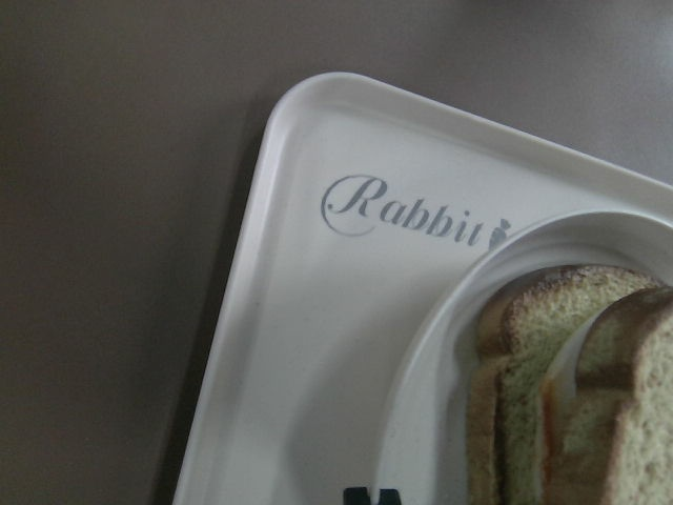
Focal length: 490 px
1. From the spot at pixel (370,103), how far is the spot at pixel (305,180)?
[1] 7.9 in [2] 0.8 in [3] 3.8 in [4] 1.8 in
4
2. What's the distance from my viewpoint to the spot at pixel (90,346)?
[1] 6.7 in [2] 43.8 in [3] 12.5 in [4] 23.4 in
1
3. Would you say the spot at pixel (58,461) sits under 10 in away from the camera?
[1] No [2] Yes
2
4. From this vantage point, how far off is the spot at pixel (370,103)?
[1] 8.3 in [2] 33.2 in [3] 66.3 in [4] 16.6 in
1
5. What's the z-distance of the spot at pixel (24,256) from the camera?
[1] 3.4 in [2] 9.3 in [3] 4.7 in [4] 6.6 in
4
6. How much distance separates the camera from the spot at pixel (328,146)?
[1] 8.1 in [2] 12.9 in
1
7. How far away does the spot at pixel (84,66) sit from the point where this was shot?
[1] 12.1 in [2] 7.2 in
2
